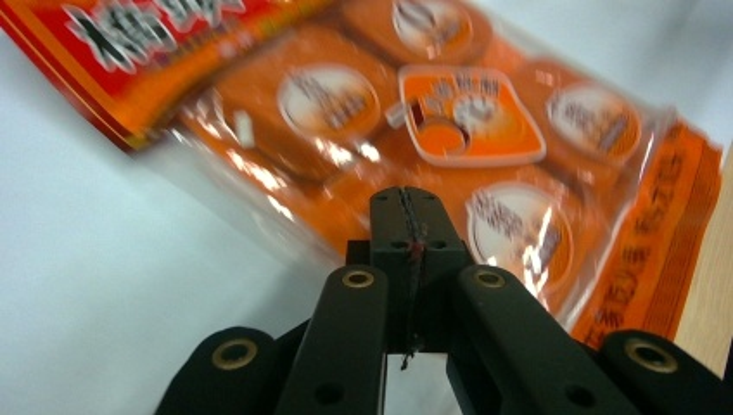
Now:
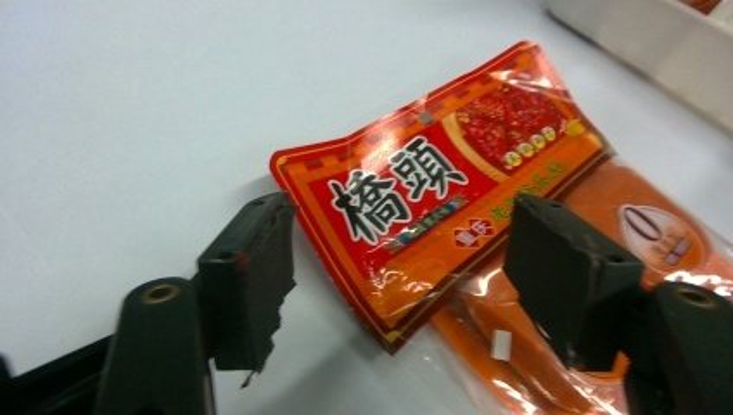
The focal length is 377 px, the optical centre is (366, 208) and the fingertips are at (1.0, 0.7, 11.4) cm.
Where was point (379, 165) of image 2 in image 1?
out of view
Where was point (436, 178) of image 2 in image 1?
[209, 8]
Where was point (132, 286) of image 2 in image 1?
out of view
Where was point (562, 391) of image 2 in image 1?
[305, 160]
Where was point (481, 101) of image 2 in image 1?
out of view
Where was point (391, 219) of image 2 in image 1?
[150, 46]
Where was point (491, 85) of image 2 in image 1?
out of view
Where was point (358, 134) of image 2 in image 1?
out of view
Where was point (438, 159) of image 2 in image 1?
out of view
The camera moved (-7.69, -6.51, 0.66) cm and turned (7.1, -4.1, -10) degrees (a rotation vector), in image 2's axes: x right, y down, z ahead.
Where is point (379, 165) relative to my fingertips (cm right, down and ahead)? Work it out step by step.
Same point in image 1: out of view, so can't triangulate
Depth by eye ~ 17.2 cm
Right of the camera = (x - centre x) * depth / focal length = (379 - 366) * 17.2 / 377 = 0.6 cm
Down from the camera = (y - centre y) * depth / focal length = (165 - 208) * 17.2 / 377 = -2.0 cm
Offset = (right, down, depth) - fingertips = (0.6, -2.0, 17.2) - (1.0, 0.7, 11.4) = (-0.4, -2.7, 5.8) cm
Is that point where the fingertips would close? no
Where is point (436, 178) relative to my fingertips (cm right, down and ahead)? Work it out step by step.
Same point in image 1: (209, 8)
Lens distortion: small
Without the rotation = (209, 8) rotated by (-7.1, 4.1, 10) degrees = (278, 48)
Parallax in x = 278 - 436 = -158 px
Pixels from centre = 278 - 366 = -88 px
Depth = (focal length * move right - pixels from centre * move ahead) / parallax = (377 * (-7.69) - (-88) * 0.66) / (-158) = (-2899.13 - (-58.08)) / (-158) = -2841.05 / (-158) = 18.0 cm
Right of the camera = (x - centre x) * depth / focal length = (436 - 366) * 18.0 / 377 = 3.3 cm
Down from the camera = (y - centre y) * depth / focal length = (178 - 208) * 18.0 / 377 = -1.4 cm
Offset = (right, down, depth) - fingertips = (3.3, -1.4, 18.0) - (1.0, 0.7, 11.4) = (2.3, -2.1, 6.6) cm
Is that point where the fingertips would close? no
